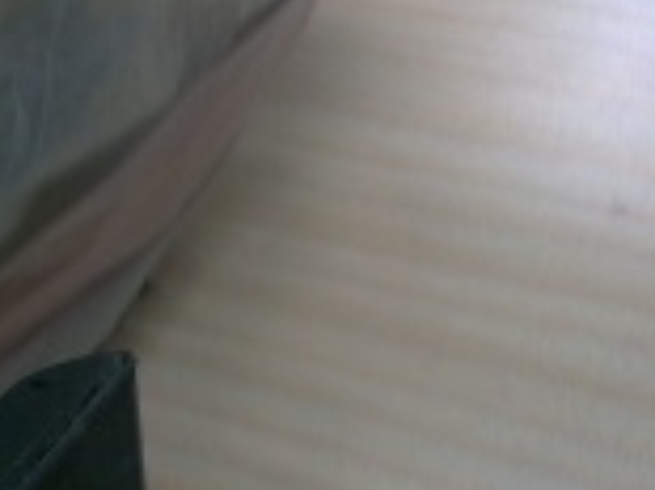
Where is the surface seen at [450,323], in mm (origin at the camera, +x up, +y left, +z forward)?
(-14, -22, 164)

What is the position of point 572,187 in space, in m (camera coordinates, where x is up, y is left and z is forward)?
(0.011, -0.049, 0.180)

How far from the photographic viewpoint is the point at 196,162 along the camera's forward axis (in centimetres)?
16.8

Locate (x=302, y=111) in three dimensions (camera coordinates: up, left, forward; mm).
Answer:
(28, 5, 205)

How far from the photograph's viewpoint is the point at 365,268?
175 millimetres

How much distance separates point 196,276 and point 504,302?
5.9 cm

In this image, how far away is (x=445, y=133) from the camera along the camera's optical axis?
19.4cm

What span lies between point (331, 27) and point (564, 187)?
0.073 meters

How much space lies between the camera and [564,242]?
0.564ft

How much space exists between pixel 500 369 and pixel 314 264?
42 mm

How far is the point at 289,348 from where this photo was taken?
166 mm

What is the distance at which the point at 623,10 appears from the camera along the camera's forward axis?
0.212 m

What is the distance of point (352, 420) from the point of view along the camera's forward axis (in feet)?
0.508

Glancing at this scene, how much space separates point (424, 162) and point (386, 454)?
6.6 centimetres

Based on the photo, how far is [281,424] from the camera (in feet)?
0.513

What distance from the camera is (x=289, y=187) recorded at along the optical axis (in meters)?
0.190
